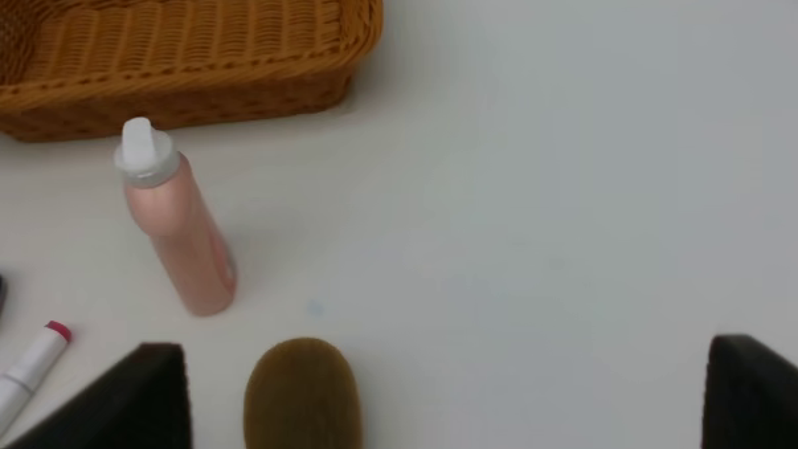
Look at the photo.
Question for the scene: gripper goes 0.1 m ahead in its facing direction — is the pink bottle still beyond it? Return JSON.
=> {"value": true}
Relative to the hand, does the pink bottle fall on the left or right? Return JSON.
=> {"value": "left"}
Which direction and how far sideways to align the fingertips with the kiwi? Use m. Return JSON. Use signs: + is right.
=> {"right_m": -0.059}
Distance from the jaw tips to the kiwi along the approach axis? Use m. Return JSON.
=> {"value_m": 0.198}
